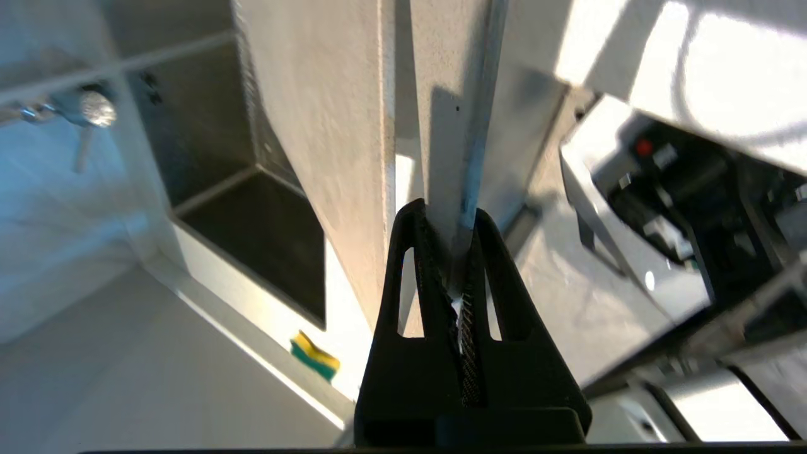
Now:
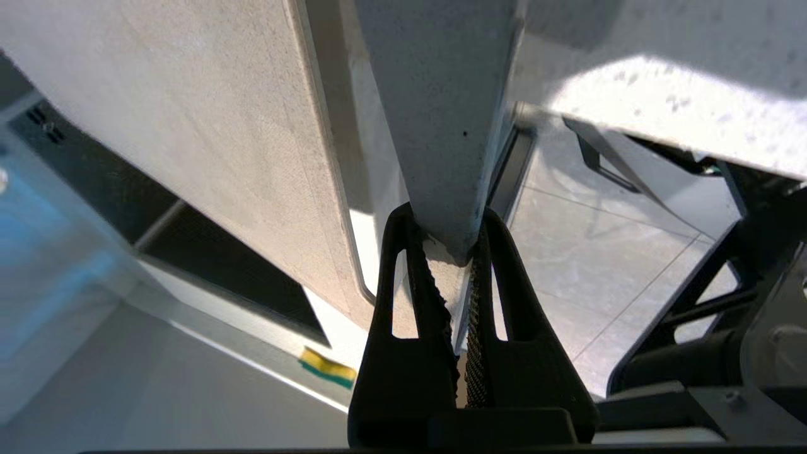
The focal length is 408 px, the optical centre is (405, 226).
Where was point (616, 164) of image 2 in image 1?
[608, 246]
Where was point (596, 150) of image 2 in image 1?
[592, 229]
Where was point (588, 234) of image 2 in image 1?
[576, 322]
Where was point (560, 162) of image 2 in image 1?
[559, 245]
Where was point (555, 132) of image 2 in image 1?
[559, 215]
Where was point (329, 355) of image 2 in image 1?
[319, 343]
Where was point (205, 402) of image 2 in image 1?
[188, 370]
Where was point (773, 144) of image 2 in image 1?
[668, 102]
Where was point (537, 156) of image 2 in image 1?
[540, 236]
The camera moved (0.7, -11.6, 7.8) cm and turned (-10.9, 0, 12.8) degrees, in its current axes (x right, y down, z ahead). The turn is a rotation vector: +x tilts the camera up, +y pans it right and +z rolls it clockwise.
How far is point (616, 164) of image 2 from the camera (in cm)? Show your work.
Match in image 1: (608, 246)
Lens distortion: small
Without the rotation = (608, 246) rotated by (10.9, 0, -12.8) degrees = (603, 122)
Disparity in y = 122 − 164 = -42 px
Pixels from centre = 122 − 226 = -104 px
Depth = (focal length × move down − pixels from centre × move ahead) ÷ disparity = (408 × (-11.6) − (-104) × 7.8) ÷ (-42) = (-4732.8 − (-811.2)) ÷ (-42) = -3921.6 ÷ (-42) = 93.4 cm
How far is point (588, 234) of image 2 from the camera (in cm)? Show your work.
Match in image 1: (576, 322)
Lens distortion: small
Without the rotation = (576, 322) rotated by (10.9, 0, -12.8) degrees = (581, 204)
Disparity in y = 204 − 234 = -30 px
Pixels from centre = 204 − 226 = -22 px
Depth = (focal length × move down − pixels from centre × move ahead) ÷ disparity = (408 × (-11.6) − (-22) × 7.8) ÷ (-30) = (-4732.8 − (-171.6)) ÷ (-30) = -4561.2 ÷ (-30) = 152.0 cm
